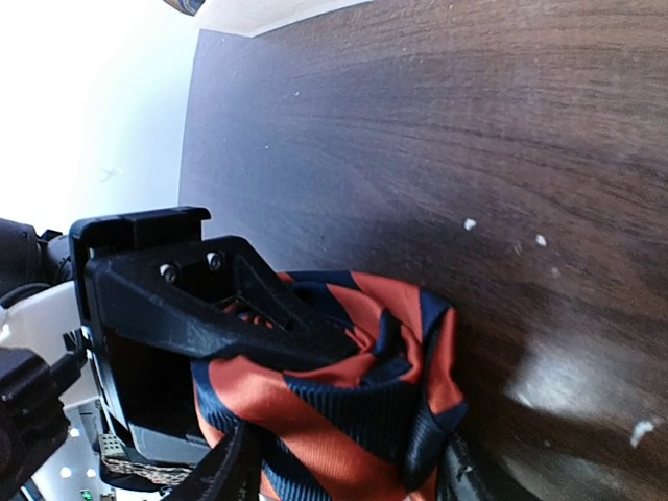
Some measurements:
### How far is the point at (x=587, y=22) from me, looking through this camera? Measure in inches. No need to be exact.
2 inches.

### How do the spot at (x=355, y=401) and the point at (x=182, y=43) compare, which is closer to the camera?
The spot at (x=355, y=401).

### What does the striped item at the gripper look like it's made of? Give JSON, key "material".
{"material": "fabric"}

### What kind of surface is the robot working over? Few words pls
dark brown wood-grain tabletop

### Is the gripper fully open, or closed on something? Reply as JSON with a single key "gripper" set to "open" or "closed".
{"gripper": "closed"}

